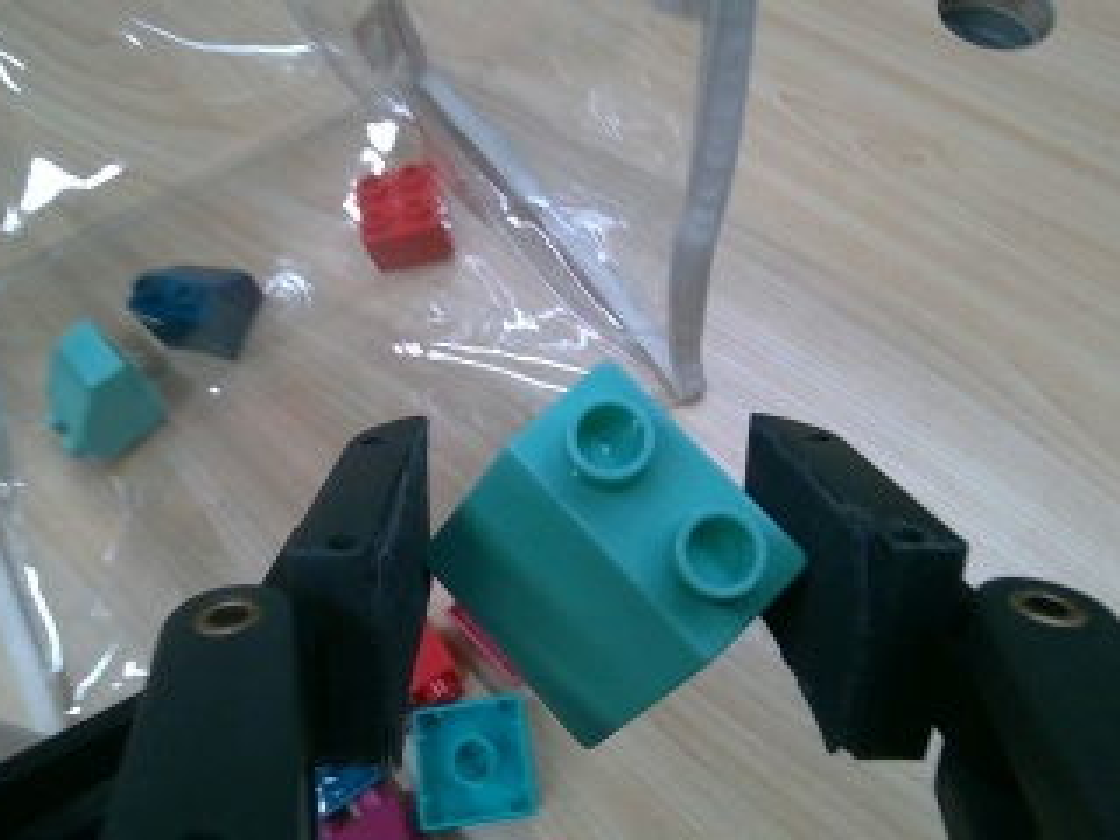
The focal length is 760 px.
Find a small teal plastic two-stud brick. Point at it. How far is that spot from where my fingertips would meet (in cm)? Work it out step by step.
Where the fingertips would meet: pixel (583, 464), depth ≈ 11.2 cm
Small teal plastic two-stud brick: pixel (470, 736), depth ≈ 21.2 cm
Ahead = object depth - fingertip depth = 21.2 - 11.2 = 10.0 cm
Right of the fingertips ≈ -2.4 cm
Down from the fingertips ≈ 8.2 cm
Distance = √(ahead² + right² + down²) = √(10.0² + (-2.4)² + 8.2²) = 13.2 cm
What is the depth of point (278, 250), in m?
0.313
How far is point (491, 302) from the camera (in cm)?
29.5
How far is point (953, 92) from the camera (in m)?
0.323
